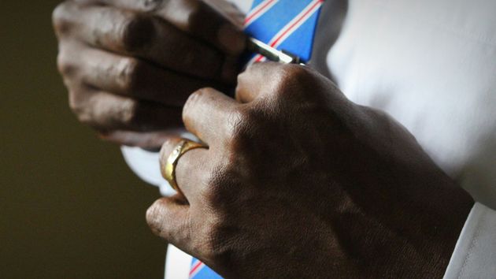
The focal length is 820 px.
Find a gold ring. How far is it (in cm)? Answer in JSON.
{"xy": [175, 159], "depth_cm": 33.7}
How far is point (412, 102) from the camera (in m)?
0.326
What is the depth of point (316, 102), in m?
0.304
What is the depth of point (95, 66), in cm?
41.4
